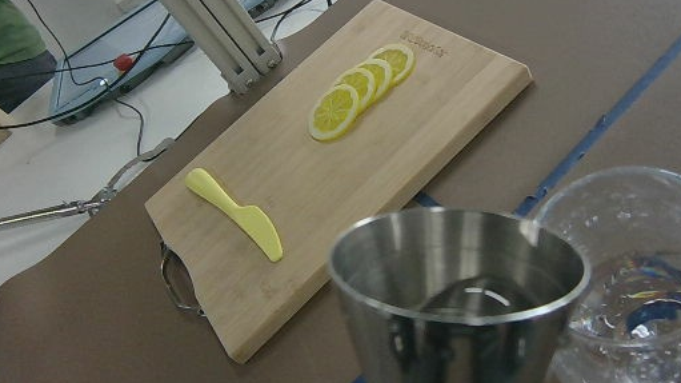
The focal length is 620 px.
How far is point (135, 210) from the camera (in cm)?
65.5
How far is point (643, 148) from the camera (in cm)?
43.9
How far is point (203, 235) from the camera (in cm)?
55.7
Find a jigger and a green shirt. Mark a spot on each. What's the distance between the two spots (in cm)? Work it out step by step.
Jigger: pixel (456, 324), depth ~ 16.3 cm
Green shirt: pixel (5, 38), depth ~ 138.7 cm
Gap across the image ~ 93.6 cm
Depth gap = 138.7 - 16.3 = 122.4 cm
Distance = sqrt(gap across the image**2 + depth gap**2) = sqrt(93.6**2 + 122.4**2) = 154.1 cm
